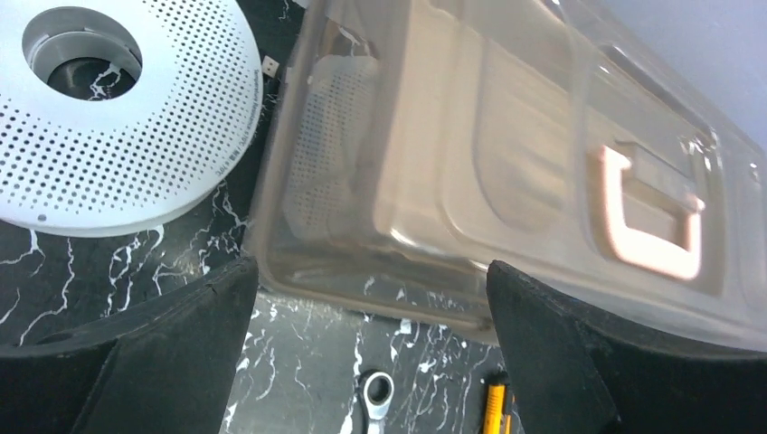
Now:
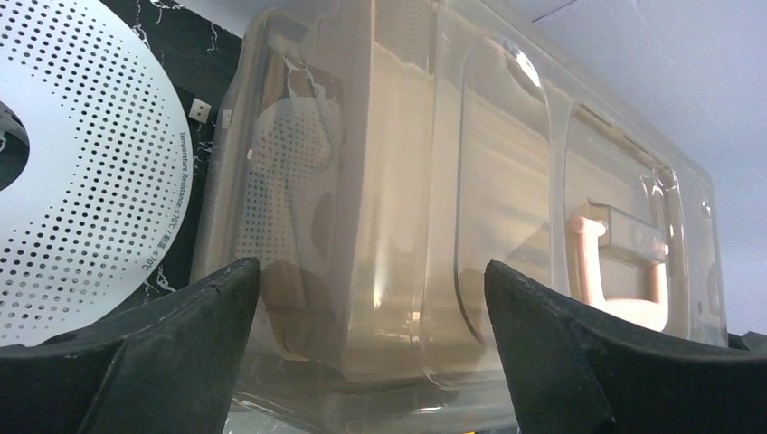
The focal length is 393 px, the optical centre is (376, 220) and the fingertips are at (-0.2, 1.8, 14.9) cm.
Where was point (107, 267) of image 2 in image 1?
[189, 168]
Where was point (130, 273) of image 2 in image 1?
[206, 176]
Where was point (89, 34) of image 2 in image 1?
out of view
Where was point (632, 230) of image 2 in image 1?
[661, 171]
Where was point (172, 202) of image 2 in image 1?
[243, 124]
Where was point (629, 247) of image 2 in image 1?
[657, 187]
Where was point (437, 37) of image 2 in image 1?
out of view
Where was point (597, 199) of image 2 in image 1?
[624, 139]
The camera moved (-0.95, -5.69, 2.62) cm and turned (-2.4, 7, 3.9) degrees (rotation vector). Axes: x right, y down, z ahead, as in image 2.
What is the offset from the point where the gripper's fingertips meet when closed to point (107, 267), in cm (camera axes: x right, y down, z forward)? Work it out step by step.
Match in image 1: (189, 168)
Lens distortion: small
Without the rotation = (189, 168) rotated by (2.4, -7, -3.9) degrees = (121, 162)
Parallax in y = 162 - 267 = -105 px
Pixels from centre = 162 - 220 = -58 px
Depth = (focal length * move down - pixels from centre * move ahead) / parallax = (393 * (-5.69) - (-58) * 2.62) / (-105) = (-2236.17 - (-151.96)) / (-105) = -2084.21 / (-105) = 19.8 cm
Right of the camera ≈ -13.7 cm
Down from the camera ≈ 2.4 cm
From the fingertips = (right, down, depth) - fingertips = (-13.7, 2.4, 19.8) - (-0.2, 1.8, 14.9) = (-13.5, 0.6, 4.9) cm
If I closed now, would that point be between the fingertips? no
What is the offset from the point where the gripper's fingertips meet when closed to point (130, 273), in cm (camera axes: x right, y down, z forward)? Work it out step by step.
Match in image 1: (206, 176)
Lens distortion: small
Without the rotation = (206, 176) rotated by (2.4, -7, -3.9) degrees = (141, 170)
Parallax in y = 170 - 273 = -103 px
Pixels from centre = 170 - 220 = -50 px
Depth = (focal length * move down - pixels from centre * move ahead) / parallax = (393 * (-5.69) - (-50) * 2.62) / (-103) = (-2236.17 - (-131)) / (-103) = -2105.17 / (-103) = 20.4 cm
Right of the camera ≈ -12.9 cm
Down from the camera ≈ 2.8 cm
From the fingertips = (right, down, depth) - fingertips = (-12.9, 2.8, 20.4) - (-0.2, 1.8, 14.9) = (-12.7, 1.0, 5.5) cm
If I closed now, would that point be between the fingertips? no
